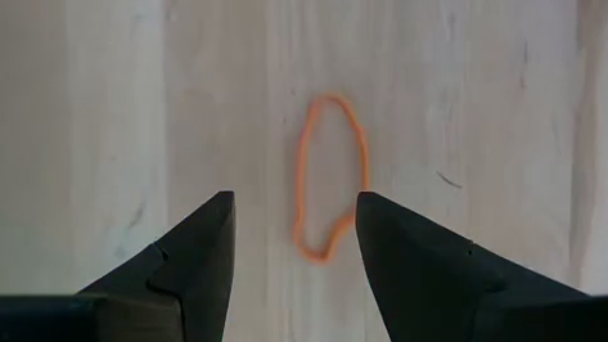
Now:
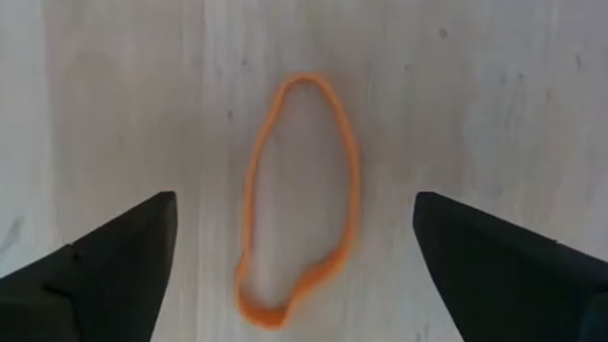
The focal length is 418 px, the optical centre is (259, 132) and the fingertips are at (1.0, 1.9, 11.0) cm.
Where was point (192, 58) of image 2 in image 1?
[260, 91]
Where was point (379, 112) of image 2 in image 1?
[375, 116]
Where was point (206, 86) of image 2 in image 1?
[269, 107]
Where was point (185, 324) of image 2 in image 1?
[260, 264]
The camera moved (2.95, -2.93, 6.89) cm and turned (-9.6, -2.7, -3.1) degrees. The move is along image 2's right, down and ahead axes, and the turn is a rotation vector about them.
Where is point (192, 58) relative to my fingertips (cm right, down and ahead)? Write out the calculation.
In image 1: (260, 91)
Lens distortion: small
With the camera's turn undone = (260, 91) rotated by (9.6, 2.7, 3.1) degrees = (284, 19)
Parallax in x = 284 − 192 = 92 px
Pixels from centre = 284 − 259 = 25 px
Depth = (focal length × move right − pixels from centre × move ahead) ÷ parallax = (418 × 2.95 − 25 × 6.89) ÷ 92 = (1233.1 − 172.25) ÷ 92 = 1060.85 ÷ 92 = 11.5 cm
Right of the camera = (x − centre x) × depth ÷ focal length = (192 − 259) × 11.5 ÷ 418 = -1.8 cm
Down from the camera = (y − centre y) × depth ÷ focal length = (58 − 132) × 11.5 ÷ 418 = -2.0 cm
From the fingertips = (right, down, depth) − fingertips = (-1.8, -2.0, 11.5) − (1.0, 1.9, 11.0) = (-2.8, -3.9, 0.5) cm
Between the fingers? no
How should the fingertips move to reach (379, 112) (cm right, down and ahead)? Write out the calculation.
In image 1: (375, 116)
Lens distortion: small
With the camera's turn undone = (375, 116) rotated by (9.6, 2.7, 3.1) degrees = (402, 51)
Parallax in y = 51 − 112 = -61 px
Pixels from centre = 51 − 132 = -81 px
Depth = (focal length × move down − pixels from centre × move ahead) ÷ parallax = (418 × (-2.93) − (-81) × 6.89) ÷ (-61) = (-1224.74 − (-558.09)) ÷ (-61) = -666.65 ÷ (-61) = 10.9 cm
Right of the camera = (x − centre x) × depth ÷ focal length = (379 − 259) × 10.9 ÷ 418 = 3.1 cm
Down from the camera = (y − centre y) × depth ÷ focal length = (112 − 132) × 10.9 ÷ 418 = -0.5 cm
From the fingertips = (right, down, depth) − fingertips = (3.1, -0.5, 10.9) − (1.0, 1.9, 11.0) = (2.1, -2.4, -0.1) cm
Between the fingers? no
